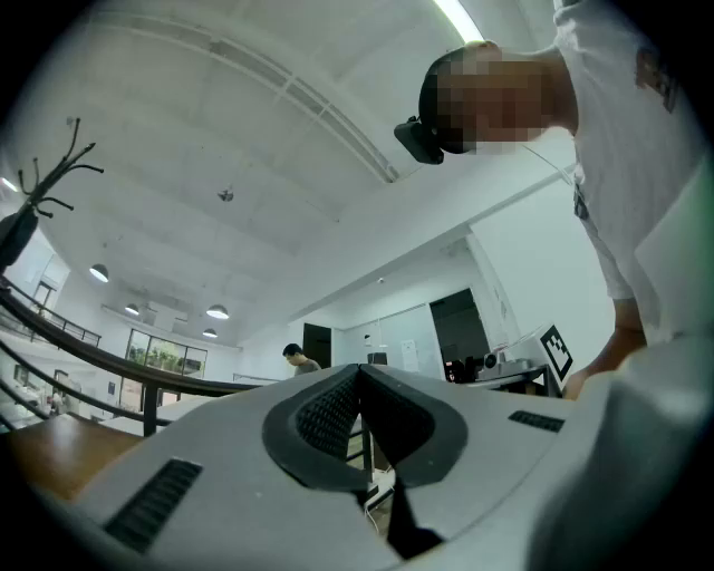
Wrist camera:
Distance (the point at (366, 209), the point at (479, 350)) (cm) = 515
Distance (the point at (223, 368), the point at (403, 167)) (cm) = 1006
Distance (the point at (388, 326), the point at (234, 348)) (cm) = 771
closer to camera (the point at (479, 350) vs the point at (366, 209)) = point at (366, 209)
